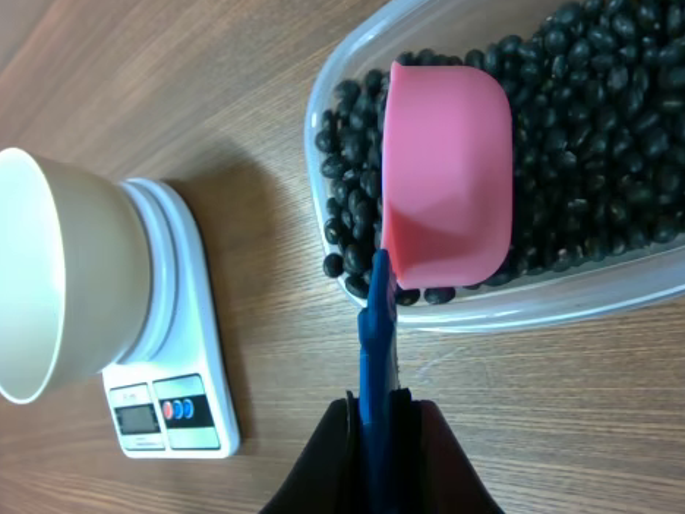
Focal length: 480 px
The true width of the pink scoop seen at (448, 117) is 4cm.
